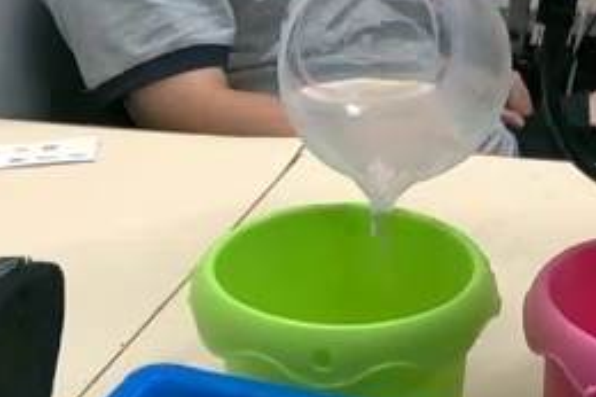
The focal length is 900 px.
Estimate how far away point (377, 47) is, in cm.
38.1
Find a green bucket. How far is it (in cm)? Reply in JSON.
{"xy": [310, 299], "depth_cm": 40.5}
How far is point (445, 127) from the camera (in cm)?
38.4
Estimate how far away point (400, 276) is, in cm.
41.8
